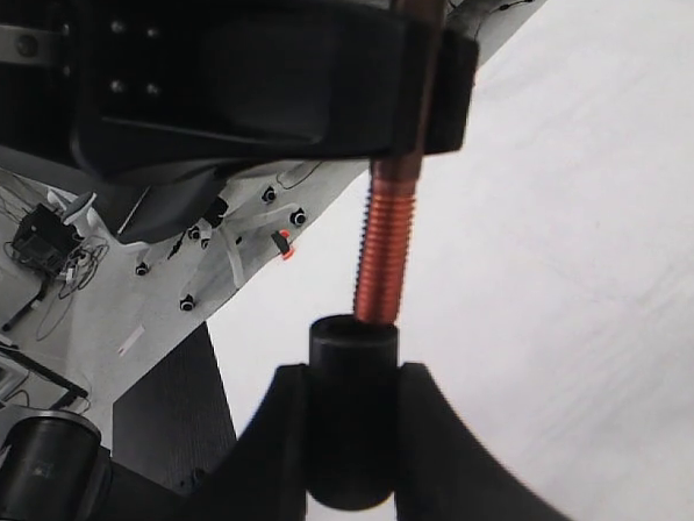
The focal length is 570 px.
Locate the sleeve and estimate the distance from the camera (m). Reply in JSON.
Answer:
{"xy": [352, 422], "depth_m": 0.106}

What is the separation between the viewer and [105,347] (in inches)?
100.41

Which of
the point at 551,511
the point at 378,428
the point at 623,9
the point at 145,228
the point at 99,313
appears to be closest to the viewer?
the point at 551,511

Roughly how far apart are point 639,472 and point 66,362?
2.830 m

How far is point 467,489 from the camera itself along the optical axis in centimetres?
7.8

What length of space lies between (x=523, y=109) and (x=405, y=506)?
0.540 m

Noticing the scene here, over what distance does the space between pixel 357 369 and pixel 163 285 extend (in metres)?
2.591

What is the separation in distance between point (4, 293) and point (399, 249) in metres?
3.805

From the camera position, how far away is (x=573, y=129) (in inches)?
19.96

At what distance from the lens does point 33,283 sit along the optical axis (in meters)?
3.445

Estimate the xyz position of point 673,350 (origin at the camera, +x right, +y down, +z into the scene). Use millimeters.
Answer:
(191, 52, 341)

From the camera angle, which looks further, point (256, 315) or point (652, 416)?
point (256, 315)

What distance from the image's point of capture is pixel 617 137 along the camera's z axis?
0.468m

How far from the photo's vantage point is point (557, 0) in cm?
64.8

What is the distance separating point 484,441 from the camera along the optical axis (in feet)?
1.248

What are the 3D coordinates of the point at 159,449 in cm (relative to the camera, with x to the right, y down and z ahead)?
(-19.2, 19.3, 60.3)

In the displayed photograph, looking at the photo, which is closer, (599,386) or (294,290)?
(599,386)

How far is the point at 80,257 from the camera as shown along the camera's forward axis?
11.354 ft
